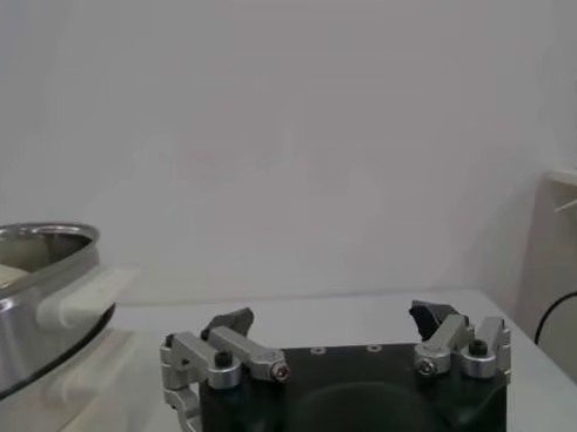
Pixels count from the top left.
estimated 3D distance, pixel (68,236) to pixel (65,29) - 39.7cm
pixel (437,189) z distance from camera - 68.2cm
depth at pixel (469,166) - 66.9cm
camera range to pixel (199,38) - 63.7cm
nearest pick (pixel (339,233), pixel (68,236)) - pixel (68,236)
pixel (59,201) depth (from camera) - 71.4cm
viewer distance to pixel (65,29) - 64.1cm
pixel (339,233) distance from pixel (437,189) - 19.4cm
